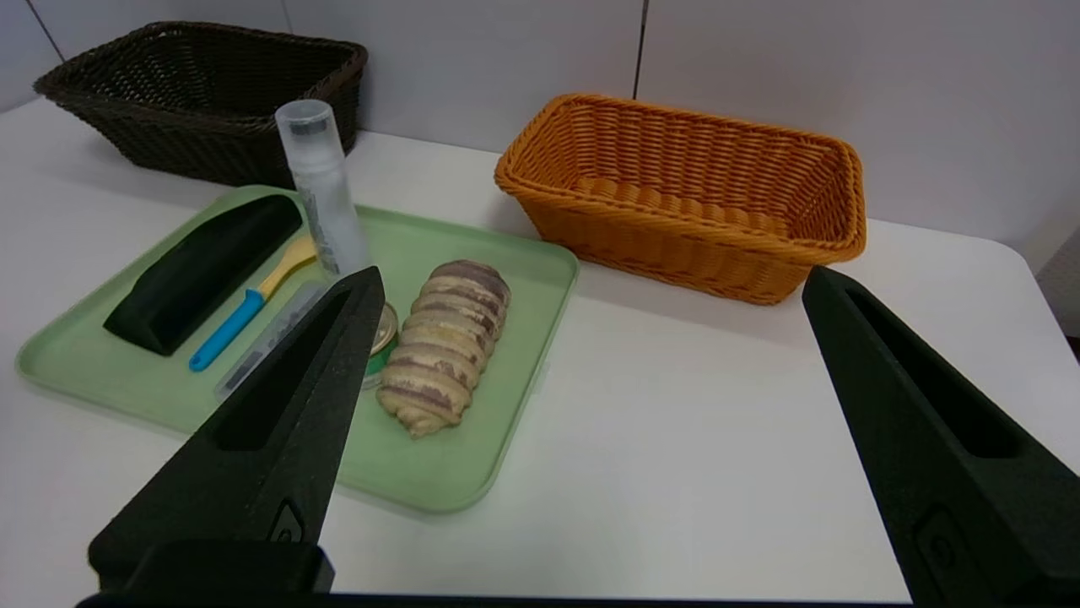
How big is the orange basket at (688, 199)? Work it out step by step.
True size ~ 28.6 cm
Edges: (496, 165), (866, 234)
Size in the image = sqrt((866 - 496)**2 + (234 - 165)**2) = 376 px
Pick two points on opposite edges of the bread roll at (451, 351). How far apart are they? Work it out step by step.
True size ~ 6.7 cm
Edges: (400, 328), (486, 367)
Size in the image = sqrt((486 - 400)**2 + (367 - 328)**2) = 94 px
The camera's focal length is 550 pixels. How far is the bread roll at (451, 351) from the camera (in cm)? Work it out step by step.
Depth = focal length * true size / size in the image = 550 * 6.7 / 94 = 39.2 cm
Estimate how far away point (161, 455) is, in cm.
35.1
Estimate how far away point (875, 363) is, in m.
0.097
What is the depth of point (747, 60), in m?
0.496
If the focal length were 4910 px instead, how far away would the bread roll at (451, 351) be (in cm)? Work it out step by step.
Depth = focal length * true size / size in the image = 4910 * 6.7 / 94 = 350.0 cm
